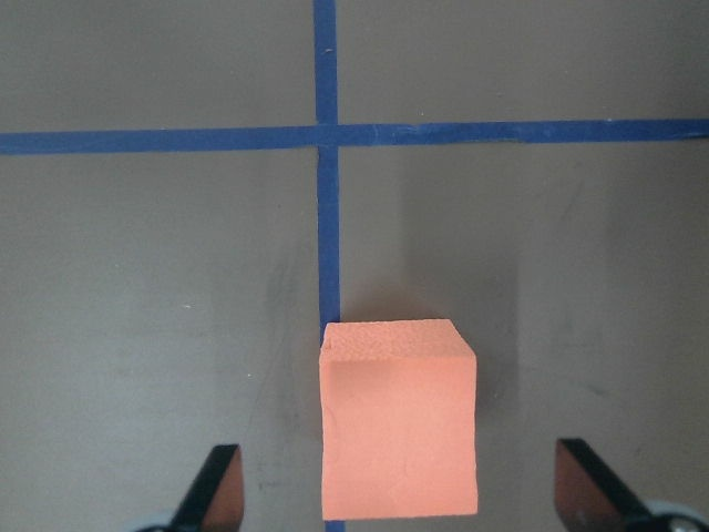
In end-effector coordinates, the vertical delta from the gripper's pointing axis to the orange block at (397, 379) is 0.5 inches up.
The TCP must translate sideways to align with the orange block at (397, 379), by 0.1 inches to the right.
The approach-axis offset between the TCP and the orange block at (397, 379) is 1.3 inches.
